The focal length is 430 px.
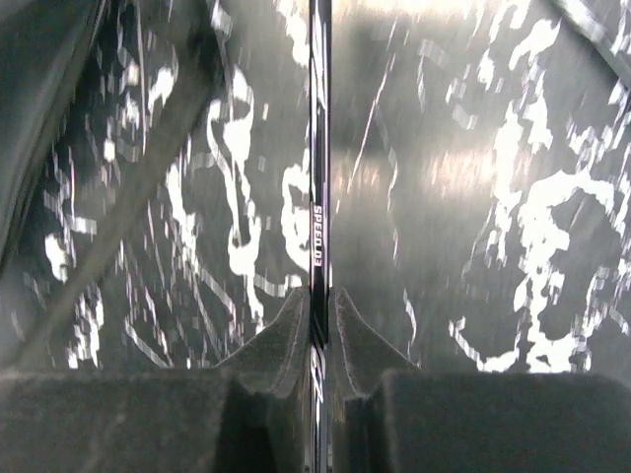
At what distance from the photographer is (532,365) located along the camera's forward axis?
0.278 metres

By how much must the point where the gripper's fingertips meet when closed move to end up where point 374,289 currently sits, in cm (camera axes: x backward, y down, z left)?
(-12.1, 1.2, -3.5)

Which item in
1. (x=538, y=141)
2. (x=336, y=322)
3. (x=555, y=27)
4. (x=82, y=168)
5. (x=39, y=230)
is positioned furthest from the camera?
(x=39, y=230)

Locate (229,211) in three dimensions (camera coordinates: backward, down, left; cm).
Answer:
(-26.0, -1.5, 5.2)

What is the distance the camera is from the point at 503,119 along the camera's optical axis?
215 mm

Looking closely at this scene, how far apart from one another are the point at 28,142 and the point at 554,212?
0.305 m

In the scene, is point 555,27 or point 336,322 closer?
point 336,322

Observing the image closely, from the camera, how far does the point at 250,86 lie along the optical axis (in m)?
0.226

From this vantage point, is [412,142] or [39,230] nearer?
[412,142]

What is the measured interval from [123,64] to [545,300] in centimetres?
27.8

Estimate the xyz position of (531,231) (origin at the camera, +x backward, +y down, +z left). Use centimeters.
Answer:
(-23.8, -0.3, -12.3)

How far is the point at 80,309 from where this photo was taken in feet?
1.023

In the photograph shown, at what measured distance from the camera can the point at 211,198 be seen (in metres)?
0.258

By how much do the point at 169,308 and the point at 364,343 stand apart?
238 millimetres

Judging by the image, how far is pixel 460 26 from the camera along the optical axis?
0.200 metres

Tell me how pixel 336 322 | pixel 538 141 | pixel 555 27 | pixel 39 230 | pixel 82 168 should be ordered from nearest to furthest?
pixel 336 322, pixel 555 27, pixel 538 141, pixel 82 168, pixel 39 230

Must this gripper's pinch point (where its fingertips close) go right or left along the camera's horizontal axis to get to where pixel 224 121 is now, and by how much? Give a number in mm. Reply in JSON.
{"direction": "left", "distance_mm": 52}

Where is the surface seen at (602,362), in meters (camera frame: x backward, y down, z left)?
(-0.270, 0.082, -0.187)

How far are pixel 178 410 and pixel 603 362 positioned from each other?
1.040 feet

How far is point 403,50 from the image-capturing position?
20.8 centimetres

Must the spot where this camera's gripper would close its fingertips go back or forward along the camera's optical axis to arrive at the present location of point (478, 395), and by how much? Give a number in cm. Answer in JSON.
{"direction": "back", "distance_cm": 11.7}

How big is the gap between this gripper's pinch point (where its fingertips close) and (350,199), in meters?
0.107

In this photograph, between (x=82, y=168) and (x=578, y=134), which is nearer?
(x=578, y=134)

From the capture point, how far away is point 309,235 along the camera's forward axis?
0.836 feet

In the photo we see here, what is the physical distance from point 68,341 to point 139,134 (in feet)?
0.605

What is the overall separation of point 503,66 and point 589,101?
4.6cm

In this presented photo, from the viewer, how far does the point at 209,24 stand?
0.215 m
